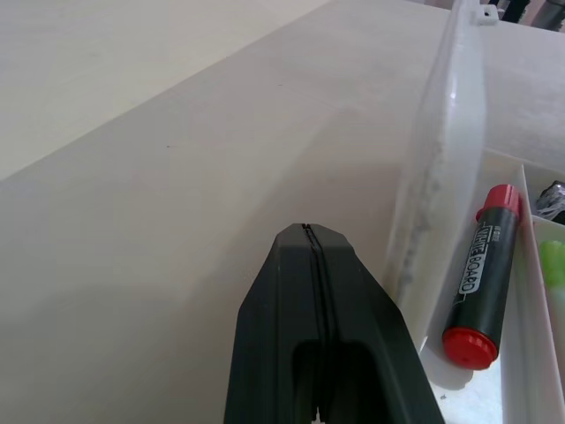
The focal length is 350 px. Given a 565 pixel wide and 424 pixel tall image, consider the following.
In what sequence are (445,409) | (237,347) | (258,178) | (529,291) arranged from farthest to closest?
(258,178), (529,291), (445,409), (237,347)

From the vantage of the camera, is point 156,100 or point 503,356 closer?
point 503,356

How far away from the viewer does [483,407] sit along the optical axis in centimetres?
13.1

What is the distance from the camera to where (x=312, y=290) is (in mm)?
64

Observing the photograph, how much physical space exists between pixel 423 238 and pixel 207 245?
121 mm

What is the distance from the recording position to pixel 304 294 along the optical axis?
6.3 centimetres

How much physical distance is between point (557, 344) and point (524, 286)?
0.030m

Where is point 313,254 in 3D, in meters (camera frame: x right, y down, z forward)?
(0.007, 0.009, 0.073)

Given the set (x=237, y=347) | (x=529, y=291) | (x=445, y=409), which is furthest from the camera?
(x=529, y=291)

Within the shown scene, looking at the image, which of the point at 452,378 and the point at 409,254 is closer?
the point at 409,254

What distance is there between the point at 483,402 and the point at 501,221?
9.1cm

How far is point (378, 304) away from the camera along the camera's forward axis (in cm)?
6.3

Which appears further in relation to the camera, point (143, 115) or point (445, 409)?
point (143, 115)

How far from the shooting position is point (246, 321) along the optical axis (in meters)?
0.063

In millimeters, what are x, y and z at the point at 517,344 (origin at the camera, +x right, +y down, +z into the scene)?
(104, 58, 152)

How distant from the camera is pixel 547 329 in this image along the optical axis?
5.65 inches

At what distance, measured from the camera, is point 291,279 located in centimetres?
6.6

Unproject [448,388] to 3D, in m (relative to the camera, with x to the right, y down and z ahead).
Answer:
(0.065, 0.069, 0.135)

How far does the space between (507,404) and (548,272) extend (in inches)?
2.80

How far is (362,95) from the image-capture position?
31.3cm

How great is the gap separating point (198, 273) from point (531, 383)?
144mm

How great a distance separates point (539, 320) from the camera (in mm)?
149

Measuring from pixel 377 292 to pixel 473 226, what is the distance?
160 millimetres
